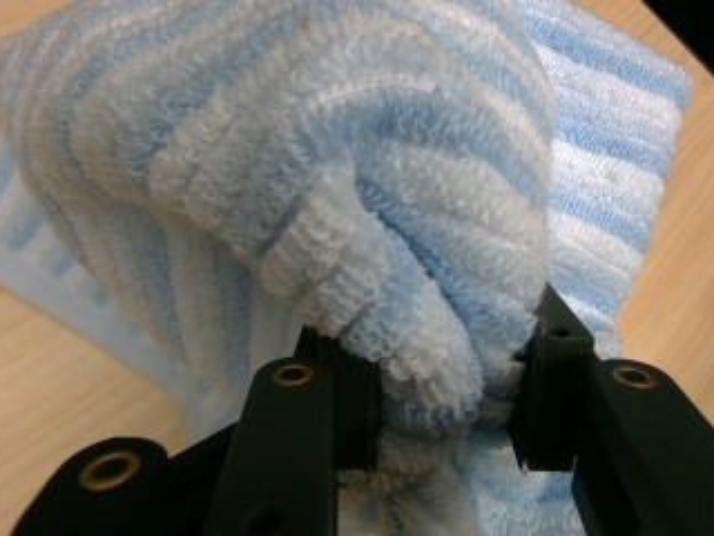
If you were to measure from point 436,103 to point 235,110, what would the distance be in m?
0.030

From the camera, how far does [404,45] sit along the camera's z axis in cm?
7.2

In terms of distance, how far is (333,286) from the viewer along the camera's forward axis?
2.82 inches

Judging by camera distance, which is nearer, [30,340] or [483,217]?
[483,217]

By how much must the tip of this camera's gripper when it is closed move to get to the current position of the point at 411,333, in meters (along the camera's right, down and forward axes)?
(-0.009, 0.002, -0.041)

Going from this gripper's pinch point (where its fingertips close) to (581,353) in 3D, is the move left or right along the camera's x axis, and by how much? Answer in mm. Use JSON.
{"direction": "right", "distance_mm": 17}

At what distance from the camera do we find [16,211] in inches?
7.42

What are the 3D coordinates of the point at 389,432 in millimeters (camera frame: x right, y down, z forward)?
(5, 27, 79)

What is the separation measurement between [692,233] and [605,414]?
0.864ft

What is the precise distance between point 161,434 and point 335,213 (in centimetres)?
14.5

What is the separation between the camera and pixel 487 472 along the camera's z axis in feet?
0.281

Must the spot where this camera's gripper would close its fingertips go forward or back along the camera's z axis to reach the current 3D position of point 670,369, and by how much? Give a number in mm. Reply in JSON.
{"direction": "forward", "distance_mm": 121}

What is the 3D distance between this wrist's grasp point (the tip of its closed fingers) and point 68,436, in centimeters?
14.1

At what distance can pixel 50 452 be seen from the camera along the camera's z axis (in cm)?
17.1

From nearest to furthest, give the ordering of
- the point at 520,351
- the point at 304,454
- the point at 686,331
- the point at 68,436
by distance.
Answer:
the point at 304,454, the point at 520,351, the point at 68,436, the point at 686,331

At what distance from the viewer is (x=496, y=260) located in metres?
0.074

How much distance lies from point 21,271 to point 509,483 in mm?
185

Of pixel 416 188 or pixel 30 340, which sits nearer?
pixel 416 188

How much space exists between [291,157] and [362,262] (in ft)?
0.059

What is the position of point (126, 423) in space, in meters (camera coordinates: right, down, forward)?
(-0.082, 0.055, 0.178)

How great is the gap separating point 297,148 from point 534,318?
0.149 ft

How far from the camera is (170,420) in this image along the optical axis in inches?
7.13

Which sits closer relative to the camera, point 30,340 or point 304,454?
point 304,454

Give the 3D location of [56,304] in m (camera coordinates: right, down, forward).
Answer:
(-0.110, 0.014, 0.186)

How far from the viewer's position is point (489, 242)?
0.242 feet

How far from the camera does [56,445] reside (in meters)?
0.172

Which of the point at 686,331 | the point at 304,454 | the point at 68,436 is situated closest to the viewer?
the point at 304,454
